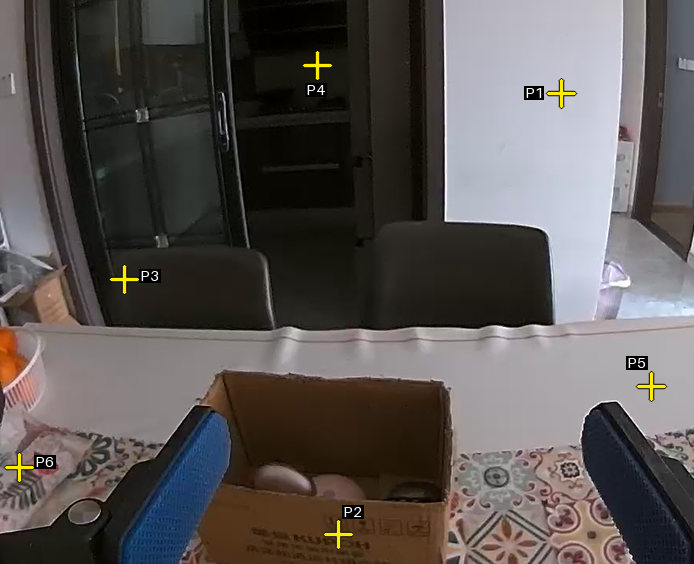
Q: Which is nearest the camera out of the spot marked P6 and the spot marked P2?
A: The spot marked P2.
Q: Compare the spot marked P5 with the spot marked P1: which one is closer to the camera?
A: The spot marked P5.
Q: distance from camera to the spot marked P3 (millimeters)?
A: 955 mm.
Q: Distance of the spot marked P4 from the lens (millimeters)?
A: 3388 mm.
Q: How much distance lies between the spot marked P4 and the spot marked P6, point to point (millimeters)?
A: 3446 mm.
